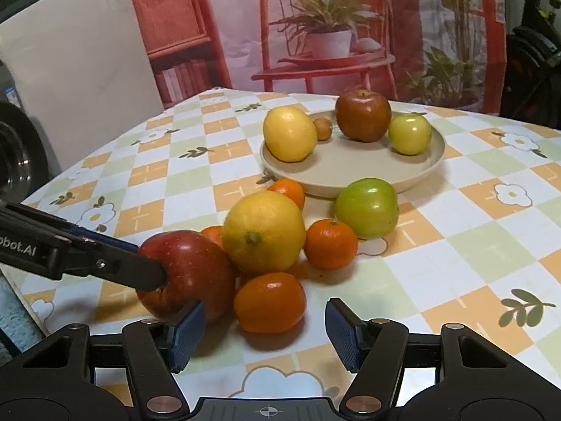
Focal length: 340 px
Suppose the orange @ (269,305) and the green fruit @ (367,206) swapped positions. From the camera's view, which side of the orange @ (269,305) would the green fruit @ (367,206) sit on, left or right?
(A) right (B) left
(B) left
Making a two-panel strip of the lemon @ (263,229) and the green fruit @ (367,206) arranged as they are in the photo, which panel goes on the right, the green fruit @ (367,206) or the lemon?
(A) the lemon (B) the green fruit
(B) the green fruit
